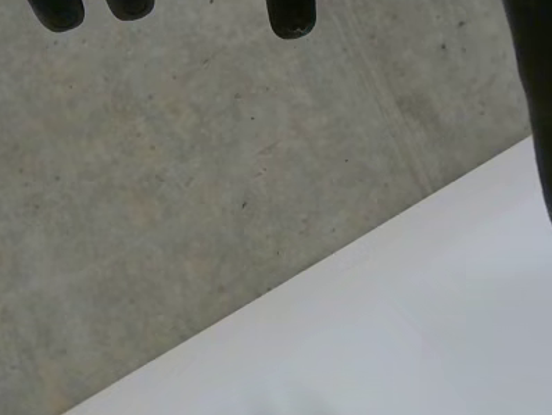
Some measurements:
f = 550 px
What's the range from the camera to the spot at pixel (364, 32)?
Maybe 24.8 in.
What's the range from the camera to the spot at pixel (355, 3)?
Maybe 24.6 in.
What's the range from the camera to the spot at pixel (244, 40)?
Maybe 23.7 in.
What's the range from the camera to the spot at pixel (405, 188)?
Maybe 25.8 in.
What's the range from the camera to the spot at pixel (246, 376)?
Maybe 17.3 in.
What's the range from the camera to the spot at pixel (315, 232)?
Maybe 25.0 in.
